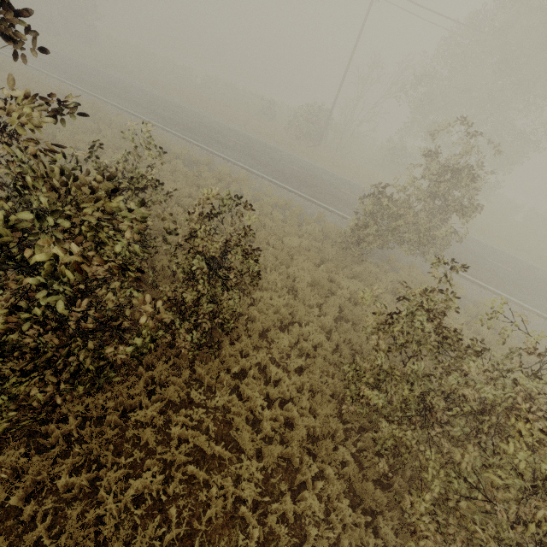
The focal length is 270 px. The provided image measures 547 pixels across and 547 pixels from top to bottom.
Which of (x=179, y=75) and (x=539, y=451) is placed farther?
(x=179, y=75)

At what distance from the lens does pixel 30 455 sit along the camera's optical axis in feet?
15.3

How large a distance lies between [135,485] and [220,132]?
22881 mm

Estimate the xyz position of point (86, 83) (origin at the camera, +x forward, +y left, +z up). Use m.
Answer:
(22.56, 15.41, 15.69)

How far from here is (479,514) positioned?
12.0ft

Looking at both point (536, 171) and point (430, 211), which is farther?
point (536, 171)

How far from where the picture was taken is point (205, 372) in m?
6.44

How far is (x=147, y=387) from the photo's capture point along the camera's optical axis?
5.79 meters

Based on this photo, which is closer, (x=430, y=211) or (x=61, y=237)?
(x=61, y=237)

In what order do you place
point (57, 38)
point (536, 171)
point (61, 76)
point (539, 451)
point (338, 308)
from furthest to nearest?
point (536, 171)
point (57, 38)
point (61, 76)
point (338, 308)
point (539, 451)

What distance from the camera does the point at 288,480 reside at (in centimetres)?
555

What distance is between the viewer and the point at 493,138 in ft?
69.6

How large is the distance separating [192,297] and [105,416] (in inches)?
115

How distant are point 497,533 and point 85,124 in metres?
22.7

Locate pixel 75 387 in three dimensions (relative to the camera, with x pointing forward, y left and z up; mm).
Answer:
(3820, 2764, -1594)

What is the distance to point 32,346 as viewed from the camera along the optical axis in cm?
268

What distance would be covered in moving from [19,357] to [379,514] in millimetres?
7119

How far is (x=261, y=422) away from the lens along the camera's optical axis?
6.27 m

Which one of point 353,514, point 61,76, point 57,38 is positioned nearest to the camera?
point 353,514

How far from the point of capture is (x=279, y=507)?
466cm

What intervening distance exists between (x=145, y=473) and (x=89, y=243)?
4.49 m
